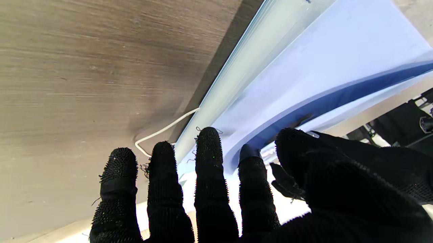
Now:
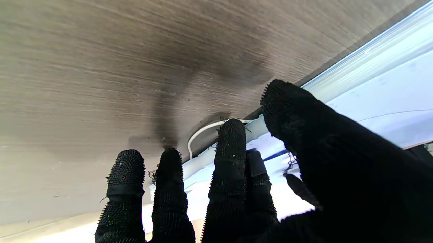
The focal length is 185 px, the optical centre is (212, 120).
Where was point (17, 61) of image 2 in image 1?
out of view
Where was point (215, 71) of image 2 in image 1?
[124, 39]
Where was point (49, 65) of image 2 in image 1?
out of view
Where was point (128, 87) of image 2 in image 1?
[44, 63]
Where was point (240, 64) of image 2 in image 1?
[145, 29]
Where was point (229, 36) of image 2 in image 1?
[117, 1]
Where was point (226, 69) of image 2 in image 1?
[134, 36]
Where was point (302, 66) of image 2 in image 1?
[211, 26]
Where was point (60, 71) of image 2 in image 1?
out of view
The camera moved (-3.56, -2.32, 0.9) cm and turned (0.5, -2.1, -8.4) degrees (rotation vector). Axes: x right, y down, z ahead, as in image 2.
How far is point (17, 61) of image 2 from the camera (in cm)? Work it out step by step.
Match in image 1: out of view, so can't triangulate
Depth ≈ 6.0 cm
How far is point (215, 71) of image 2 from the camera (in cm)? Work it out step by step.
Match in image 1: (124, 39)
Lens distortion: small
With the camera's turn undone = (124, 39) rotated by (-0.5, 2.1, 8.4) degrees = (145, 31)
Parallax in x = 145 − 215 = -70 px
Pixels from centre = 145 − 212 = -67 px
Depth = (focal length × move right − pixels from centre × move ahead) ÷ parallax = (185 × (-3.56) − (-67) × 0.9) ÷ (-70) = (-658.6 − (-60.3)) ÷ (-70) = -598.3 ÷ (-70) = 8.5 cm
